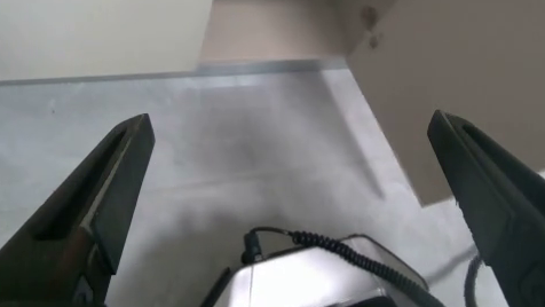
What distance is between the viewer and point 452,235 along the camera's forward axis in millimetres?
965

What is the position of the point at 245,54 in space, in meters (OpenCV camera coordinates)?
(-0.057, -0.210, 0.790)

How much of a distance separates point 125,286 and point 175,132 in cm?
32.6

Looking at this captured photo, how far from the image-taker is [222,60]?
2.515ft

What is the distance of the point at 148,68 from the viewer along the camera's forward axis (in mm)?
720

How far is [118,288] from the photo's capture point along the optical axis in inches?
26.34

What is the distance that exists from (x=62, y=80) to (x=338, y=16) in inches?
25.54

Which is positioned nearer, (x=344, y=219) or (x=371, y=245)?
(x=371, y=245)

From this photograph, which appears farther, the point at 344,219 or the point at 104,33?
the point at 344,219

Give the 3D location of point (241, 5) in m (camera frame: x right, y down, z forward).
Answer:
(-0.073, -0.343, 0.854)

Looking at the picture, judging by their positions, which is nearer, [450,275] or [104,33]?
[104,33]

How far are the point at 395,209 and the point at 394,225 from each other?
4.1 cm

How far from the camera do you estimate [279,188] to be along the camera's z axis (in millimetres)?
855

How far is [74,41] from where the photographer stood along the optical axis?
0.589 metres

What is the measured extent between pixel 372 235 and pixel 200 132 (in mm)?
465

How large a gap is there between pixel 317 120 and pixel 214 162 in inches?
11.55

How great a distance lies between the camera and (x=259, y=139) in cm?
88.5

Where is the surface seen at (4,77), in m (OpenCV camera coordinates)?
(-0.461, -0.131, 0.626)

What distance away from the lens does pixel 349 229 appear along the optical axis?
87.3cm

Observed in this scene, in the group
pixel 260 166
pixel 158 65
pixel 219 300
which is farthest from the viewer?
pixel 260 166

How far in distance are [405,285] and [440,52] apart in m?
0.409

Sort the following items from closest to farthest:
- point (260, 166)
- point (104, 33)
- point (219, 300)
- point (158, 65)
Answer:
point (219, 300) < point (104, 33) < point (158, 65) < point (260, 166)

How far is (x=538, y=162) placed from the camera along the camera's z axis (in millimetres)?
575
